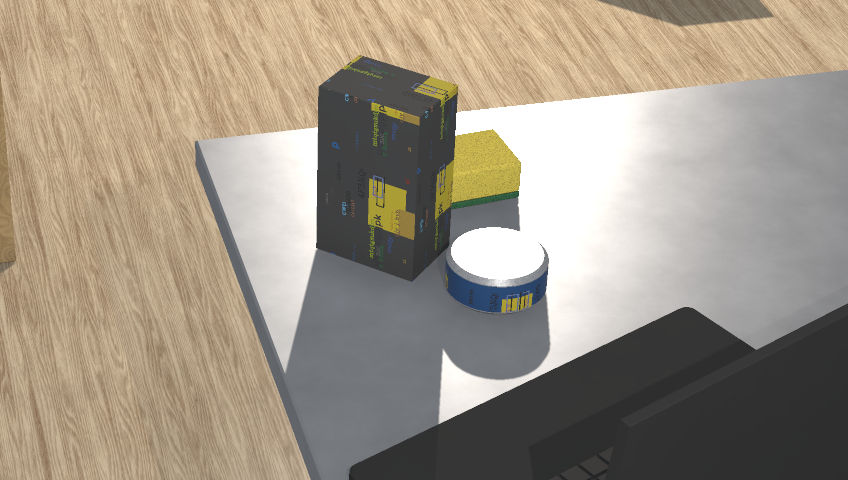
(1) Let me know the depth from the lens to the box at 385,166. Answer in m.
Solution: Roughly 1.66m.
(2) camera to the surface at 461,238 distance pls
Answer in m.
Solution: Approximately 1.70m.
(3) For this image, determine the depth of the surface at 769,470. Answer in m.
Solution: I'd say 1.36m.
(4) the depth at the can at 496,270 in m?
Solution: 1.66m.
